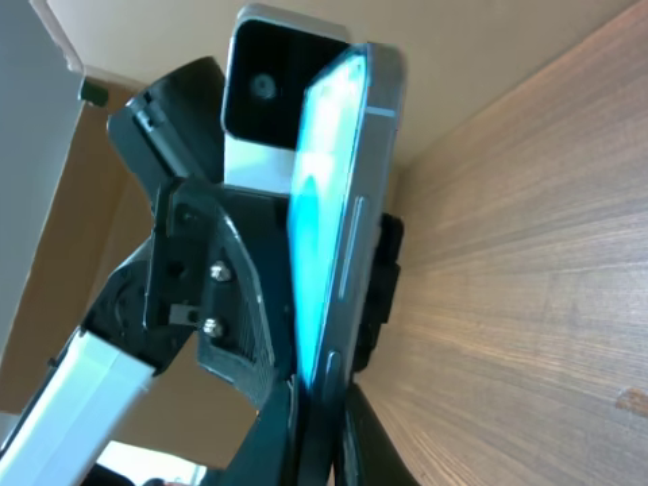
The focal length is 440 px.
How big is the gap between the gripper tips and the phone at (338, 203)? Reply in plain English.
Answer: The straight-line distance between the gripper tips and the phone at (338, 203) is 0.045 meters.
